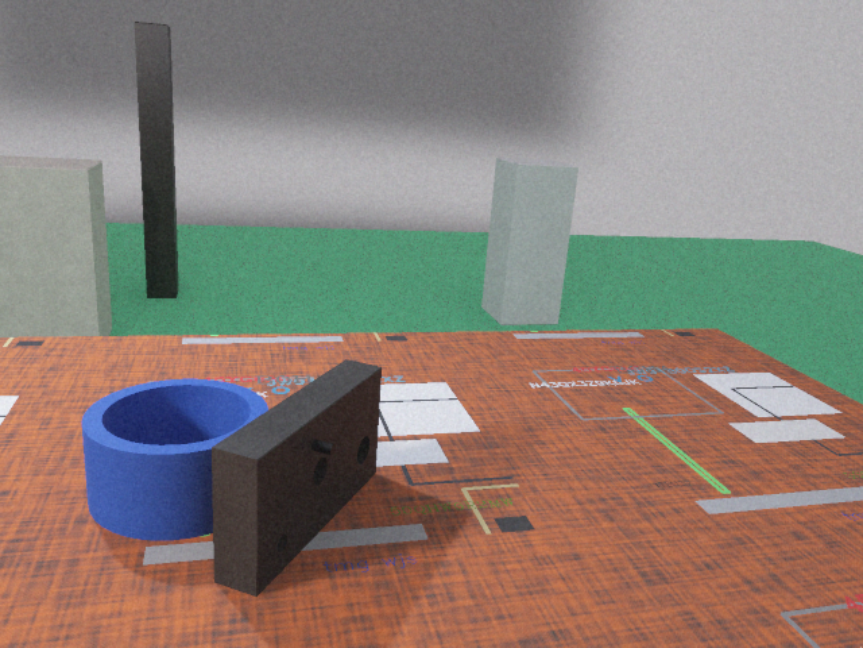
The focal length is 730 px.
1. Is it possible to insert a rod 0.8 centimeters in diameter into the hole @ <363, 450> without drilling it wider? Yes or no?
yes
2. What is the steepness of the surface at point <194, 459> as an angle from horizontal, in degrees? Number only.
89
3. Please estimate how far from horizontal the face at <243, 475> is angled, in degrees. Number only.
90
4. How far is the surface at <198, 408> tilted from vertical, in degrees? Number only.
0
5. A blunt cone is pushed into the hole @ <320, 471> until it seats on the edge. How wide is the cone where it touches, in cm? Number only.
1.4
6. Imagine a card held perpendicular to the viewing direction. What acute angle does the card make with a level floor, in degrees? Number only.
72
